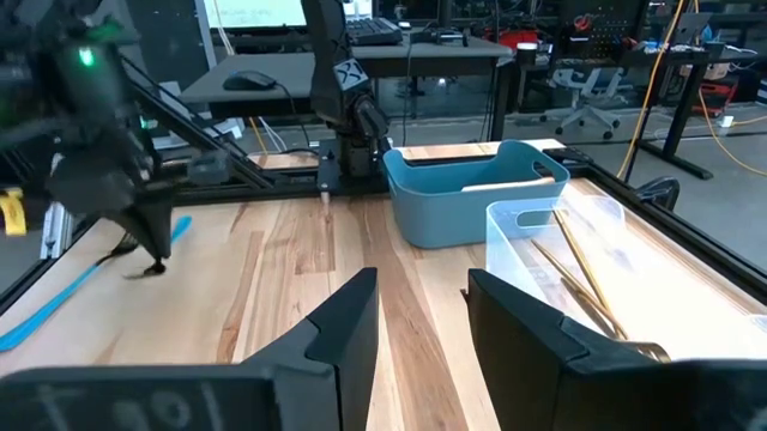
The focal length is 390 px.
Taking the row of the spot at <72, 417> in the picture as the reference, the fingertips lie above it.
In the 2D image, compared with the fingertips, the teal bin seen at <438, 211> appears higher.
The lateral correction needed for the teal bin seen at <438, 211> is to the right.
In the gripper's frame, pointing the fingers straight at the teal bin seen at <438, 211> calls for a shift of 4.0 cm right and 9.1 cm down.
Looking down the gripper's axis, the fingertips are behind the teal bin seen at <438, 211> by 30.4 cm.
